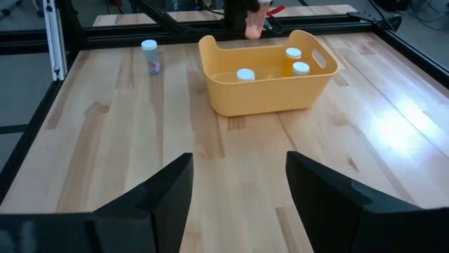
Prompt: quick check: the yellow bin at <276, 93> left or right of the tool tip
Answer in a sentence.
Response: The yellow bin at <276, 93> lies to the gripper's right.

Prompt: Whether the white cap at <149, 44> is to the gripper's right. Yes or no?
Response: No

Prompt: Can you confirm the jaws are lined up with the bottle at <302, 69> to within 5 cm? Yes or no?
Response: No

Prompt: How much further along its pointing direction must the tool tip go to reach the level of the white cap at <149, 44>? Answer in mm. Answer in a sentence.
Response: The remaining forward travel before the fingers are even with the white cap at <149, 44> is 336 mm.

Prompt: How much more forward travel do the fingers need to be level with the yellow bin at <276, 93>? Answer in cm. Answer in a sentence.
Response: Looking down the gripper's axis, the fingertips are behind the yellow bin at <276, 93> by 22.9 cm.

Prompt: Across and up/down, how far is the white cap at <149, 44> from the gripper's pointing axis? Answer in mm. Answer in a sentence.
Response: The sideways and vertical offset from the gripper's axis to the white cap at <149, 44> is 144 mm left and 46 mm up.

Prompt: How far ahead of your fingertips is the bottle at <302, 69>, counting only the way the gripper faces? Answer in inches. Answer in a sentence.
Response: The remaining forward travel before the fingers are even with the bottle at <302, 69> is 10.5 in.

